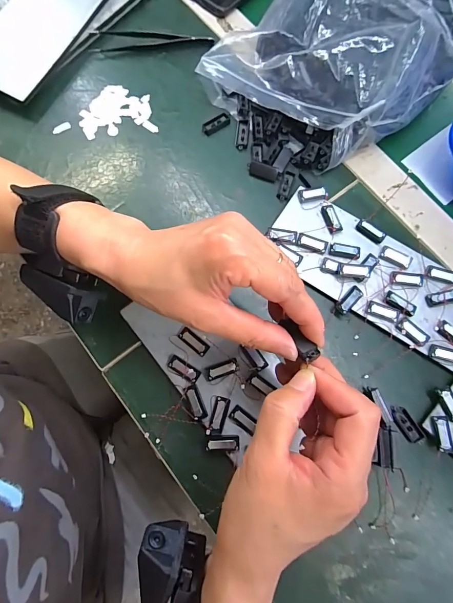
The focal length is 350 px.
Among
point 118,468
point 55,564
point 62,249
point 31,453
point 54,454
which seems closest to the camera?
point 62,249

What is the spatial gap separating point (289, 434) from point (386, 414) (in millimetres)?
129

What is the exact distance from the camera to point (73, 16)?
37.0 centimetres

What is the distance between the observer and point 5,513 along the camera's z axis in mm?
243

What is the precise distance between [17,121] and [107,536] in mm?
454

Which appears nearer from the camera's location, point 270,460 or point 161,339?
point 270,460

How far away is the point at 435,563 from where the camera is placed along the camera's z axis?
26.1 centimetres

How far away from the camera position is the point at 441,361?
29.2 cm

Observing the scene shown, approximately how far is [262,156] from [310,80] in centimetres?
7.7

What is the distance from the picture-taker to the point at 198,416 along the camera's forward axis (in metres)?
0.275

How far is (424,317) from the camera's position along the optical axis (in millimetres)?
302

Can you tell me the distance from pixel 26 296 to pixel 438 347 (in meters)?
1.103

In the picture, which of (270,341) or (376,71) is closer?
(270,341)

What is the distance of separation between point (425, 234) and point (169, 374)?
0.269 m

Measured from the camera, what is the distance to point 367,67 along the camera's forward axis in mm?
297

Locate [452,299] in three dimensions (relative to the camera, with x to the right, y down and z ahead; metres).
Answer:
(0.198, -0.002, 0.303)

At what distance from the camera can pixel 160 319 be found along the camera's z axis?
0.974 feet

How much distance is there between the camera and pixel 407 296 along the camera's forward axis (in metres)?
0.303

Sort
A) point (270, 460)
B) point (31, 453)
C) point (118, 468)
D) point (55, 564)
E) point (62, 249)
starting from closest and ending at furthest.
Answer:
point (270, 460) → point (62, 249) → point (55, 564) → point (31, 453) → point (118, 468)

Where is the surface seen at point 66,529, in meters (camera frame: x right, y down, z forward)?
(-0.132, 0.188, 0.286)

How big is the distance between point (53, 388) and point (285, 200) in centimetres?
33.9

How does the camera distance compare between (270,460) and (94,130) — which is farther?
(94,130)

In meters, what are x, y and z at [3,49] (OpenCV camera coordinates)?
(-0.230, -0.259, 0.356)
